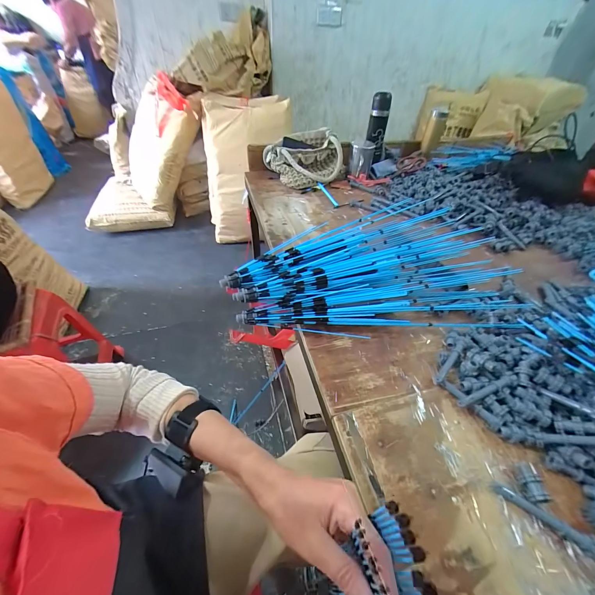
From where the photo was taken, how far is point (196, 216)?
2.610m

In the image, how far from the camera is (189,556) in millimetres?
372

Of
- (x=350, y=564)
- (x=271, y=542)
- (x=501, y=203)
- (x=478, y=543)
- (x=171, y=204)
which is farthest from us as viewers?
(x=171, y=204)

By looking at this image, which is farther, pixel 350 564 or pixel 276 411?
pixel 276 411

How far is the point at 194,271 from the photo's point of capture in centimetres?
191.6

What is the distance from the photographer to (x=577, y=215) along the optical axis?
0.832m

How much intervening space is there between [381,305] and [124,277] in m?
1.958

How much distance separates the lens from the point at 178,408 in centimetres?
32.5

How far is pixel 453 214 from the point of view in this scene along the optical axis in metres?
0.821

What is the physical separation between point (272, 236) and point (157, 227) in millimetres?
2157

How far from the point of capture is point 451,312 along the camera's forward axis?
1.814 ft

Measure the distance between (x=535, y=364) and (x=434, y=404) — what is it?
0.171 metres

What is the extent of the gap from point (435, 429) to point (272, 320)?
28.8 cm

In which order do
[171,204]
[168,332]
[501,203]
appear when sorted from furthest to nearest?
1. [171,204]
2. [168,332]
3. [501,203]

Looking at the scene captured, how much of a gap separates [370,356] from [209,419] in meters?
0.267

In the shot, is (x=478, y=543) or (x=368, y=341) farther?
(x=368, y=341)

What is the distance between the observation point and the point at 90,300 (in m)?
1.738

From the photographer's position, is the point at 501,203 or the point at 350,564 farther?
the point at 501,203

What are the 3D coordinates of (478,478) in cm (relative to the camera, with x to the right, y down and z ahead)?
(22.1, 22.2, 33.9)

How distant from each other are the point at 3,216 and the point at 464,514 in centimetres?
205.2

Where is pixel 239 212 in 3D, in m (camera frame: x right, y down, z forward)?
(-0.419, -0.613, 1.991)

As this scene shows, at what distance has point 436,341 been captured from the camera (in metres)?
0.493

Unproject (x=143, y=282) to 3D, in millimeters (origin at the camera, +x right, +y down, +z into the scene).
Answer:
(-1024, -98, 1849)
